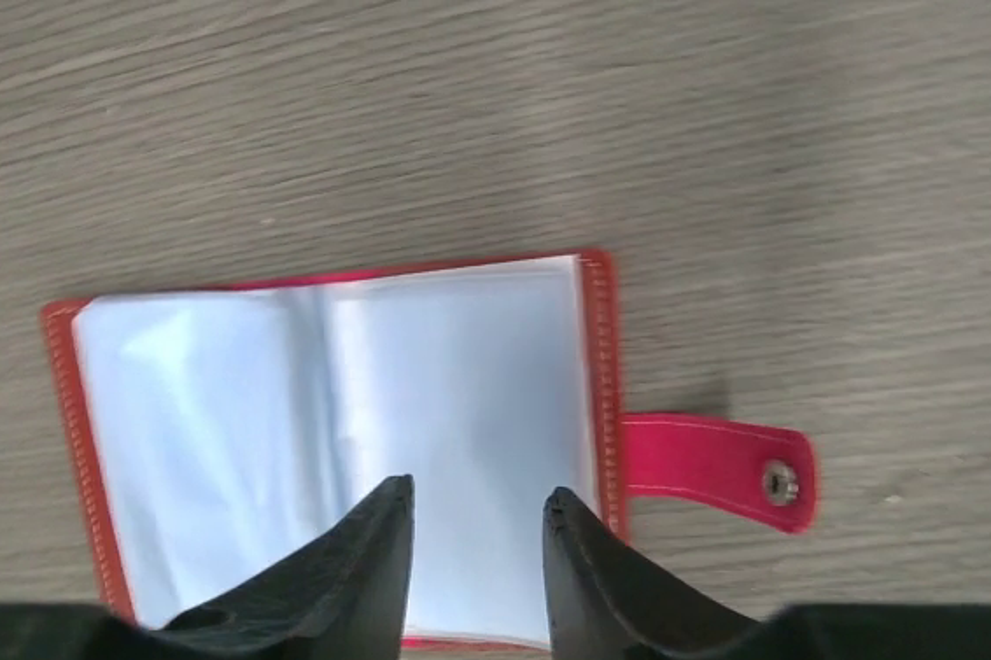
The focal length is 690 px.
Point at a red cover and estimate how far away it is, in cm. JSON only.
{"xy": [701, 459], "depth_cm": 15.8}
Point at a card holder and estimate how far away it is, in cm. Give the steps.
Position in the image: (233, 415)
Endpoints: (416, 267), (453, 643)
Size in the image = √((453 − 416)² + (643 − 267)²) = 378 px
True size ≈ 10.4 cm
Distance from the camera = focal length × true size ÷ size in the image = 690 × 10.4 ÷ 378 = 19.0 cm
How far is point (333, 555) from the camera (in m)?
0.101
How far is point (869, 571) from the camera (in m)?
0.168
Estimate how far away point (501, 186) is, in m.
0.168
